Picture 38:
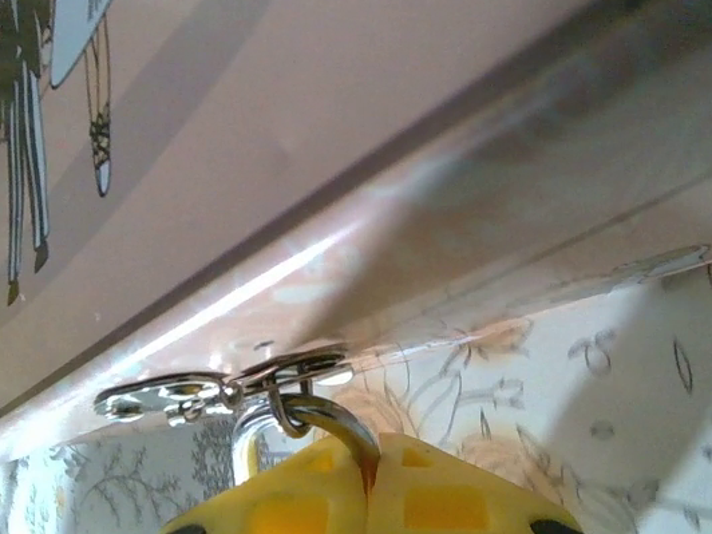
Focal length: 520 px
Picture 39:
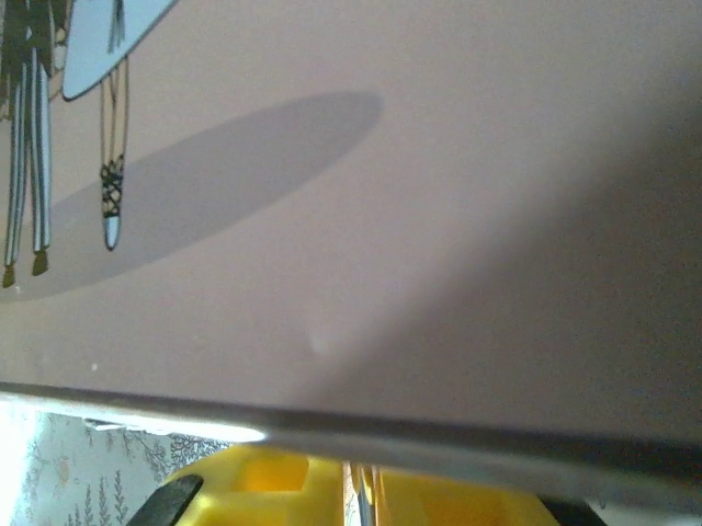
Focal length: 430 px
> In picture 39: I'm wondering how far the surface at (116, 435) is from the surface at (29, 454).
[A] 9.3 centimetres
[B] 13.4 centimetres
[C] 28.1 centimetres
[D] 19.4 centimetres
B
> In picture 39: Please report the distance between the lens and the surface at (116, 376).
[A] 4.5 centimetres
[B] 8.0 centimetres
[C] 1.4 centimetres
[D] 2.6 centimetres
A
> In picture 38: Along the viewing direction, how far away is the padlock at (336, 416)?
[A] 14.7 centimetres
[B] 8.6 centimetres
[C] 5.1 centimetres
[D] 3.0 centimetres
B
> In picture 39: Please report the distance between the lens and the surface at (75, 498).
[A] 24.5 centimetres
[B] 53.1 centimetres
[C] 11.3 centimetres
A
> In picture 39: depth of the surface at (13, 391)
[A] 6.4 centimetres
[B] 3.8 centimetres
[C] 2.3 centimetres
A
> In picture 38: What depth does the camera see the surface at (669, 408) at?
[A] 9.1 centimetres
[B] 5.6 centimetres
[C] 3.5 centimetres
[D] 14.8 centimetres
A
